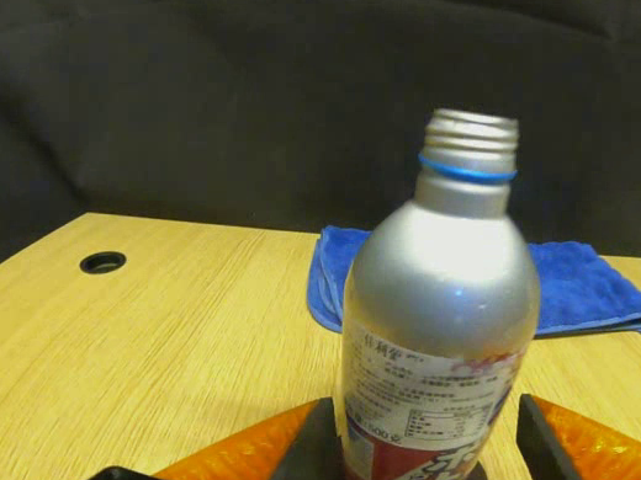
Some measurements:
Q: closest to cam between pixel (351, 233) and pixel (519, 324)? Reply in plain English.
A: Comparing how far pixel (351, 233) and pixel (519, 324) are from the camera, the nearer is pixel (519, 324).
Q: closest to cam between pixel (149, 207) and pixel (186, 460)? Reply in plain English.
A: Comparing how far pixel (149, 207) and pixel (186, 460) are from the camera, the nearer is pixel (186, 460).
Q: closest to cam between pixel (636, 203) and pixel (460, 276)? Reply in plain English.
A: Comparing how far pixel (636, 203) and pixel (460, 276) are from the camera, the nearer is pixel (460, 276).
Q: How far from the camera would you say pixel (324, 316) is? Answer in cm. Reply in plain English.
A: The distance from the camera to pixel (324, 316) comes out to 28.5 cm.
Q: What distance separates pixel (460, 276) from pixel (149, 207)? Answer in cm. Reply in plain English.
A: From pixel (460, 276) to pixel (149, 207) it is 44.1 cm.
